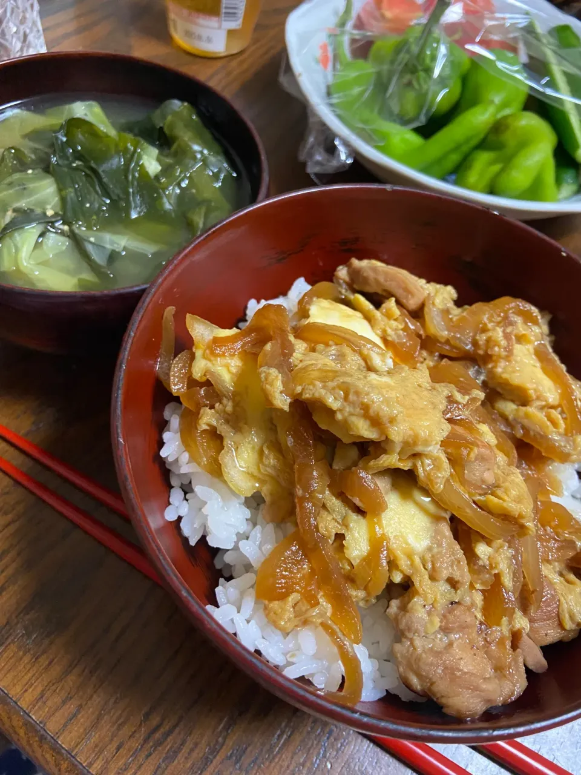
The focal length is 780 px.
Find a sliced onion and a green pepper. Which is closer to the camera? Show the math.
Sliced onion: pixel (307, 523), depth ≈ 20.1 cm
Green pepper: pixel (514, 160), depth ≈ 31.2 cm
Compare the depths: 20.1 < 31.2
Answer: sliced onion
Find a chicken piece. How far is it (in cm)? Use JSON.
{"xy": [375, 404], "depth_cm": 18.3}
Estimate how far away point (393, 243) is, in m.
0.266
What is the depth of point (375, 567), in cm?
19.7
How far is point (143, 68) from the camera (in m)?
0.297
